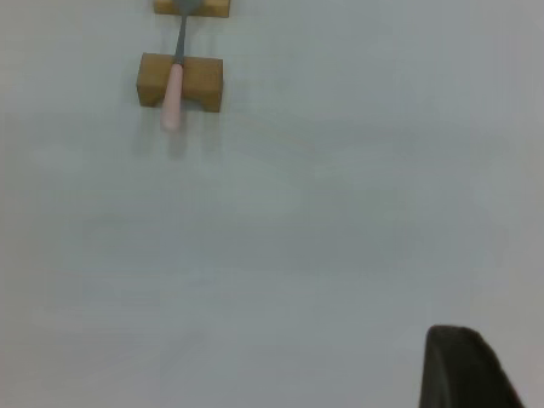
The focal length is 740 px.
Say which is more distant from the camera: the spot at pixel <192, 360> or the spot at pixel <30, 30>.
the spot at pixel <30, 30>

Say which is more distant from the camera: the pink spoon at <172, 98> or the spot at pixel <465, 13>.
the spot at pixel <465, 13>

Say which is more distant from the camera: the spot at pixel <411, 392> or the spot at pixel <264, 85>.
the spot at pixel <264, 85>

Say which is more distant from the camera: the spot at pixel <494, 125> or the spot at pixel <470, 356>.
the spot at pixel <494, 125>

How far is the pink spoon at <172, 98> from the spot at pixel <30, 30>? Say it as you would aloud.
fifteen centimetres

